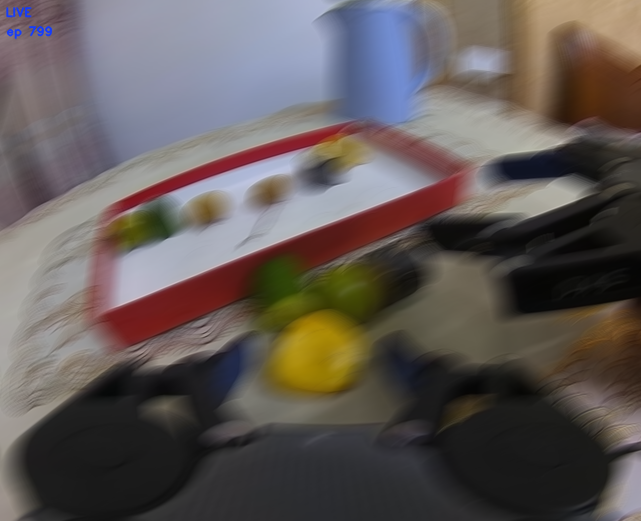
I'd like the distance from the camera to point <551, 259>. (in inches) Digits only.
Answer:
3.0
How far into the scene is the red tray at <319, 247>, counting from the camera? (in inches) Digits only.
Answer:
8.3
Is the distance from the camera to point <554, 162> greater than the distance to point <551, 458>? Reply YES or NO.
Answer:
YES
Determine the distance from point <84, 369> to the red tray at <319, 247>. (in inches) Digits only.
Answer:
7.6
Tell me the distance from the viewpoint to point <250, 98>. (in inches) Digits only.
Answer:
42.6
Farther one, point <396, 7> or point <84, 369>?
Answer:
point <396, 7>
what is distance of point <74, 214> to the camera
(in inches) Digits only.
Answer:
14.4
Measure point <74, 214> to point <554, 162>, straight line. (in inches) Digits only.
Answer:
22.4
